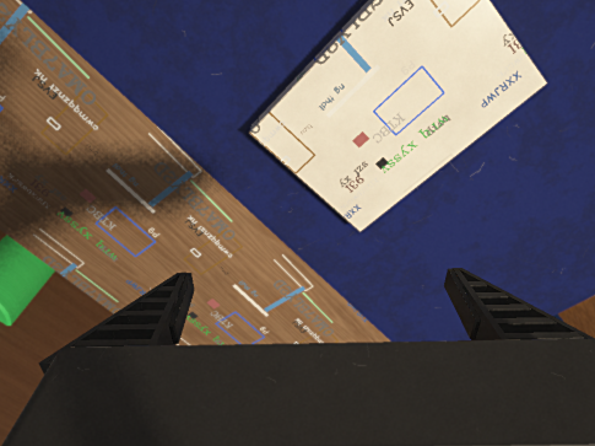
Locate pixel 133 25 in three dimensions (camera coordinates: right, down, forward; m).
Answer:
(-0.139, -0.167, 0.339)

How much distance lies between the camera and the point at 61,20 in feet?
1.106

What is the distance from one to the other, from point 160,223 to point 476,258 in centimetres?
35.8

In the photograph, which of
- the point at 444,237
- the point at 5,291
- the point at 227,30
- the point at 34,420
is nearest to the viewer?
the point at 34,420

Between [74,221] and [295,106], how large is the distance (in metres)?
0.277

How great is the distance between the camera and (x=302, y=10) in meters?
0.335

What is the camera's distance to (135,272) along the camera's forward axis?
478 millimetres

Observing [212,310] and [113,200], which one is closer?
[113,200]

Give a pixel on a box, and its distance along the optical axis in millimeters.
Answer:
(398, 96), 348 millimeters

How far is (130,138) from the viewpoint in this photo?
1.286 feet

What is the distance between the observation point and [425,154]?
0.375 m

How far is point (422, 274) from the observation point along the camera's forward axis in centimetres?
48.1

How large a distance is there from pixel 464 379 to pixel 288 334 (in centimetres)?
45.5

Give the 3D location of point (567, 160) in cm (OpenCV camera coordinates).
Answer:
(26.7, -6.2, 40.6)

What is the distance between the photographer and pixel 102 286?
1.607ft

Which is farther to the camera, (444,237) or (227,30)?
(444,237)

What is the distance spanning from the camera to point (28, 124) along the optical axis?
384 mm

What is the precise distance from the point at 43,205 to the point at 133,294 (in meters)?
0.142
